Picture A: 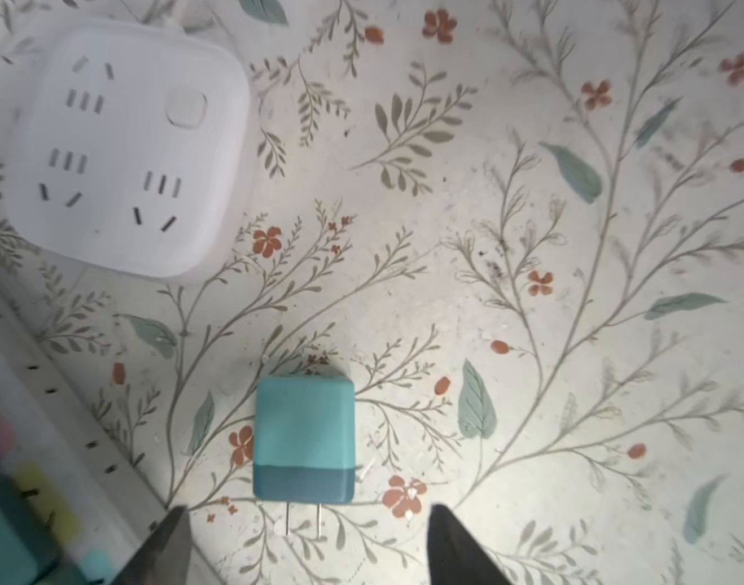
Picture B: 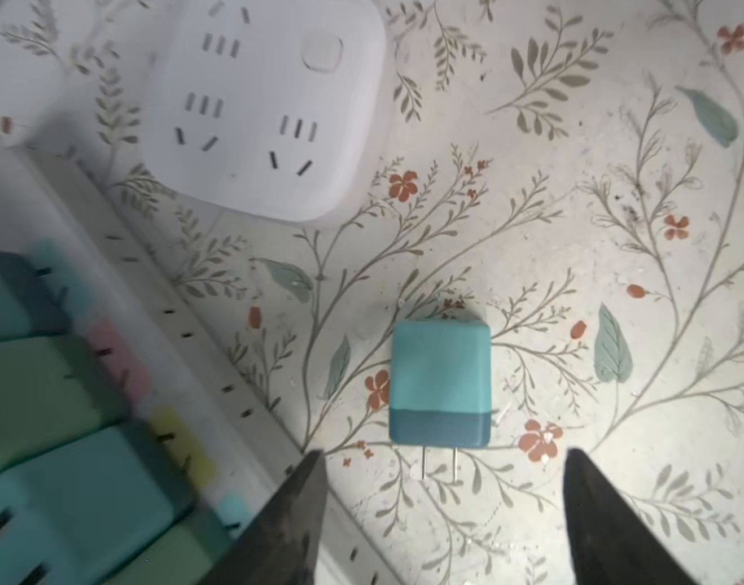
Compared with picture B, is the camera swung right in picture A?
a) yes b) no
a) yes
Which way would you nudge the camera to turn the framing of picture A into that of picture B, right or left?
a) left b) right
a) left
